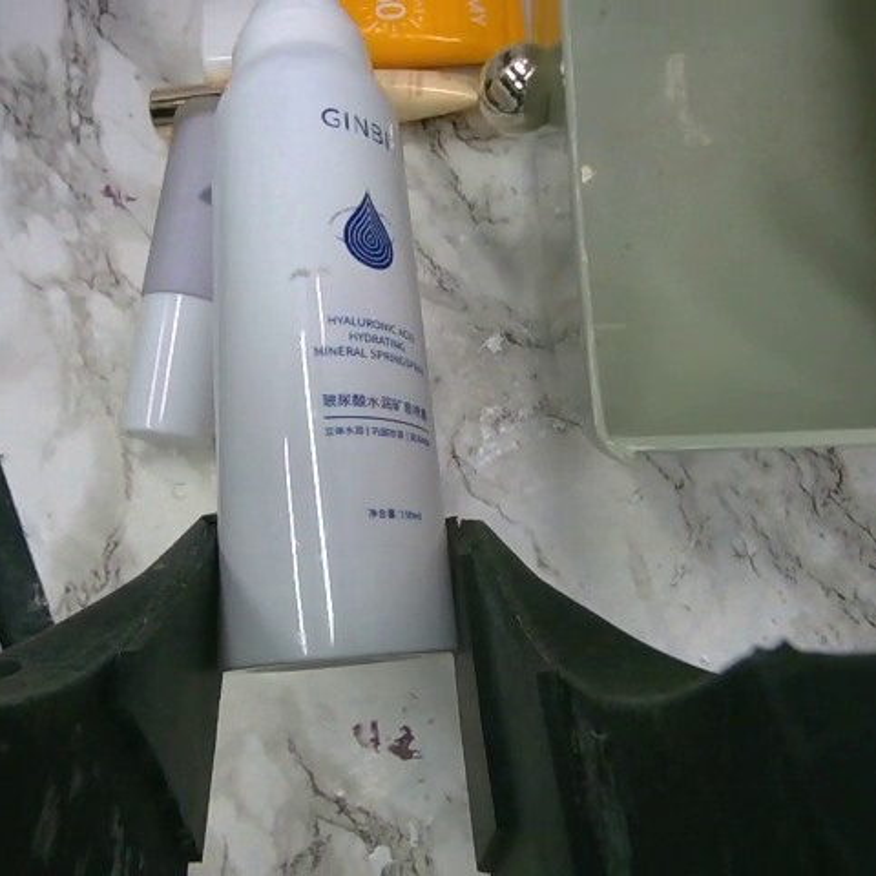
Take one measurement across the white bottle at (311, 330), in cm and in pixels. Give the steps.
True span ≈ 4.0 cm
Edges: (217, 336), (421, 325)
Span in the image = √((421 - 217)² + (336 - 325)²) = 204 px
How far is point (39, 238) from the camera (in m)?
0.27
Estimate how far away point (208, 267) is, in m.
0.23
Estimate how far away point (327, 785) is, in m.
0.22
